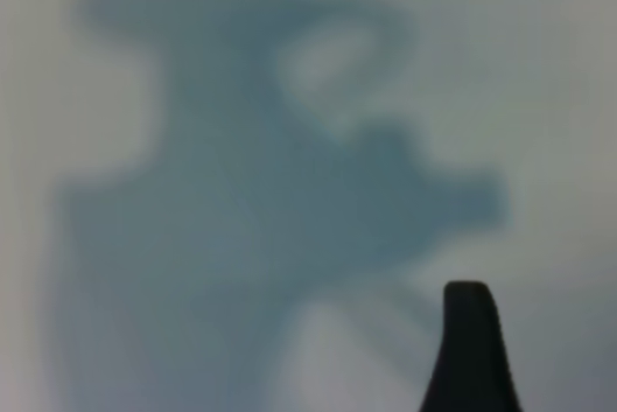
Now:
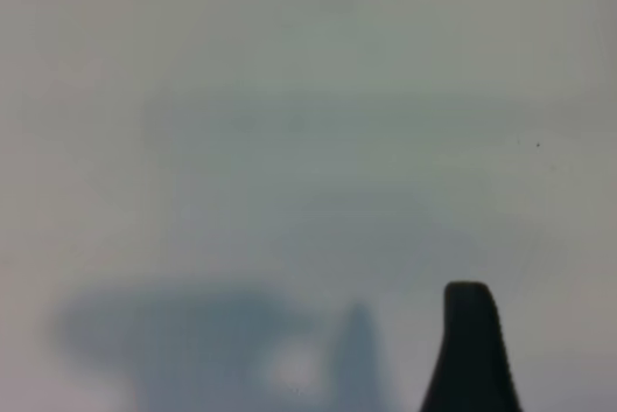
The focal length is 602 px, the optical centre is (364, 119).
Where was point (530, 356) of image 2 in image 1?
[557, 238]
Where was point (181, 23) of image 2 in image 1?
out of view
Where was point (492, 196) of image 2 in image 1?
[533, 62]
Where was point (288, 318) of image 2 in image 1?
[304, 197]
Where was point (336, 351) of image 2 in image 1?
[355, 232]
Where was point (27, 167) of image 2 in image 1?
[0, 26]
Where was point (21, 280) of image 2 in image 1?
[18, 156]
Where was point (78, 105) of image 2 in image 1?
out of view
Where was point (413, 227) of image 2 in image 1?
[440, 98]
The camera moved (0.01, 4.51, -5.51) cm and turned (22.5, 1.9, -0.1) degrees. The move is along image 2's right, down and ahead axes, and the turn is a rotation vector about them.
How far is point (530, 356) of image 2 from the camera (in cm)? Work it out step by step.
Match in image 1: (557, 238)
Lens distortion: small
Without the rotation = (557, 238) rotated by (-22.5, -1.9, 0.1) degrees = (567, 517)
Shift in y = 517 - 356 = 161 px
Pixels from centre = 517 - 119 = 398 px
Depth = (focal length * move down - pixels from centre * move ahead) / shift = (602 * 4.51 - 398 * (-5.51)) / 161 = (2715.02 - (-2192.98)) / 161 = 4908 / 161 = 30.5 cm
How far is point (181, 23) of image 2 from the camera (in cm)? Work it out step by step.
Match in image 1: out of view, so can't triangulate
Estimated depth ≈ 40.5 cm
